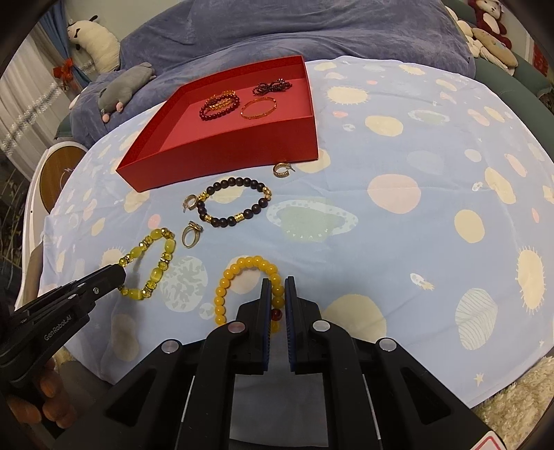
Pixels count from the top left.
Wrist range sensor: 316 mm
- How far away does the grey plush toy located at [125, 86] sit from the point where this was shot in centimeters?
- 74.0 cm
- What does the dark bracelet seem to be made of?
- It seems to be made of dark round beads with some gold-coloured ones.
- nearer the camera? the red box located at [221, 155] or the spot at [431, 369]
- The spot at [431, 369]
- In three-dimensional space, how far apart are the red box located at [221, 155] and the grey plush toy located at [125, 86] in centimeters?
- 120.1 cm
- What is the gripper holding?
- Nothing clearly in its grip
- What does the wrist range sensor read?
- 316 mm
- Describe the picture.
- Beaded bracelets and small rings lie on a round table with a pale blue patterned cover, near a red open box holding more jewellery, with plush toys in the background and black gripper parts in front.
